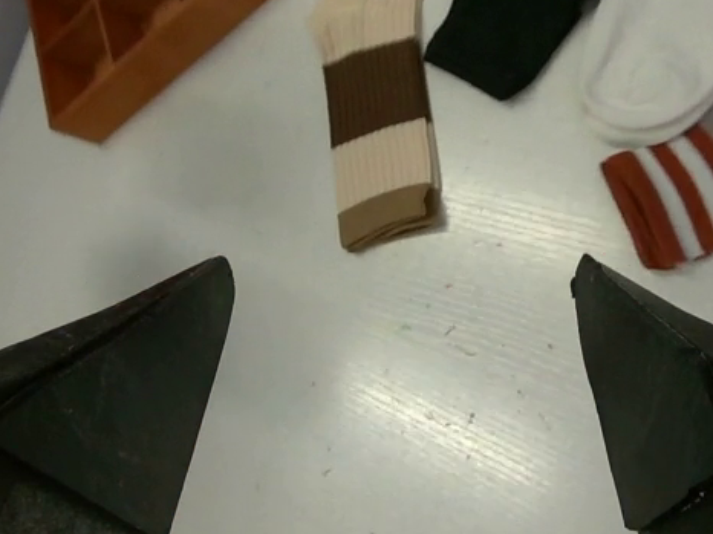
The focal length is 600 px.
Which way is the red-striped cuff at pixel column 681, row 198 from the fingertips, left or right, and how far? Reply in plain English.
14.0 cm to the right to line up with the red-striped cuff at pixel column 681, row 198.

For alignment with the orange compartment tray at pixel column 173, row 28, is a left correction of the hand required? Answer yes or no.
Yes

